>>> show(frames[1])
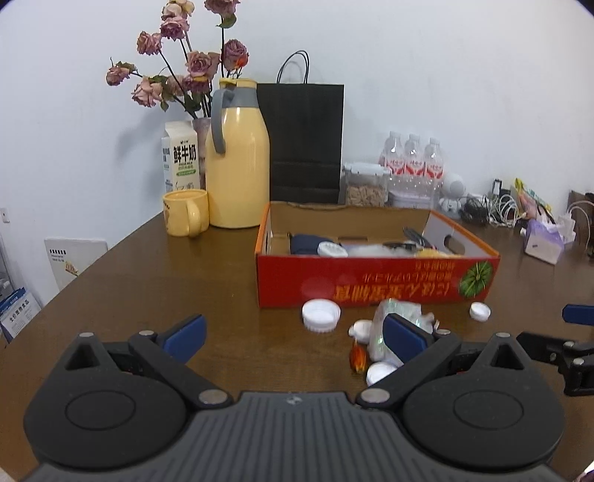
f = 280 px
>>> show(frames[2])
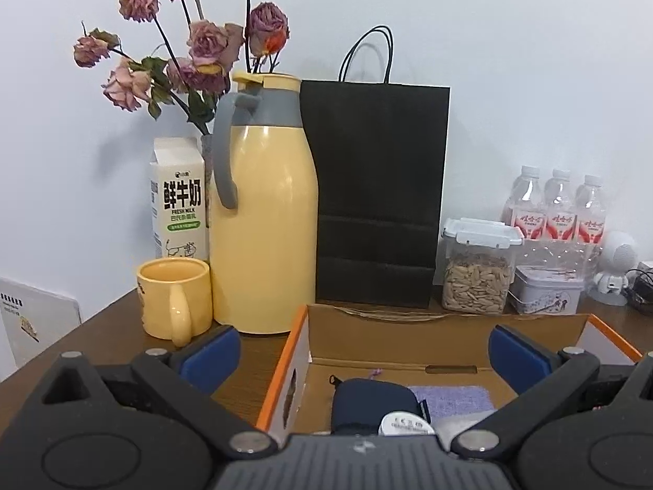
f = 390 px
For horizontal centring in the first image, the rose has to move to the right.
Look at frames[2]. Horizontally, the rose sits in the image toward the left.
